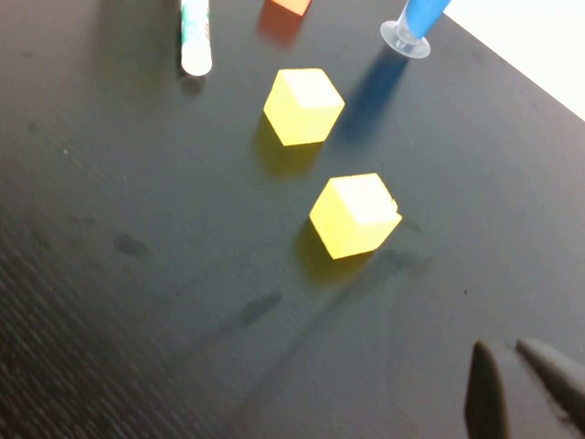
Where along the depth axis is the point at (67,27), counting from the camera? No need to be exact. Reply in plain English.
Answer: That's 374 mm.
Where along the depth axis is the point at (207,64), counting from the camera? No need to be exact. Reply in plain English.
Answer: That's 394 mm.
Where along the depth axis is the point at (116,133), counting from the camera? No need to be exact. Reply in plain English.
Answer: That's 336 mm.
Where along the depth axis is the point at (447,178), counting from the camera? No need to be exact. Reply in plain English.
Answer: That's 429 mm.
